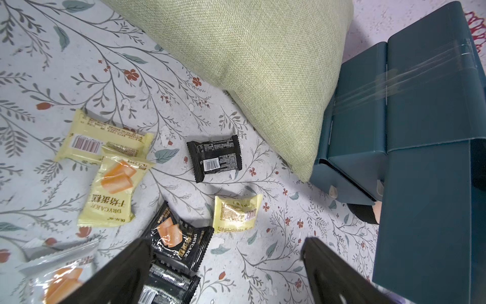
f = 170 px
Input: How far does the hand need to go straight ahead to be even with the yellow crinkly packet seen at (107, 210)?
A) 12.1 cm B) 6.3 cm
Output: B)
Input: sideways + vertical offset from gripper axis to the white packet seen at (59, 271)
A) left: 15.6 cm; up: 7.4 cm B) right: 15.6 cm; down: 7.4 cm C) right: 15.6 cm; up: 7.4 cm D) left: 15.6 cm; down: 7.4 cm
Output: D)
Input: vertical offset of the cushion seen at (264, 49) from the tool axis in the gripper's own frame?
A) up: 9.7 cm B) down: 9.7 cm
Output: A)
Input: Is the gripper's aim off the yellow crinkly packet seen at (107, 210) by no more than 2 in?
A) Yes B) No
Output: B)
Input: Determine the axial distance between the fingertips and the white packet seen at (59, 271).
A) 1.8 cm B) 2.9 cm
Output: B)
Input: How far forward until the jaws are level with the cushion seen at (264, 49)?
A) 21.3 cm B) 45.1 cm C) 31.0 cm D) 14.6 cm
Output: D)
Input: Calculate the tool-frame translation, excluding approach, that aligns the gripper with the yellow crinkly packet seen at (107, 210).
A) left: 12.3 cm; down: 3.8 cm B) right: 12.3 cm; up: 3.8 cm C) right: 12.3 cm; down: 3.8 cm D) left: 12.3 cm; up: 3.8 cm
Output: A)
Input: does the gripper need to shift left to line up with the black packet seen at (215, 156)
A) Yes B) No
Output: A)
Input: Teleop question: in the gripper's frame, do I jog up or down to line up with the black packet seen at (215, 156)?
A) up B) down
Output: B)
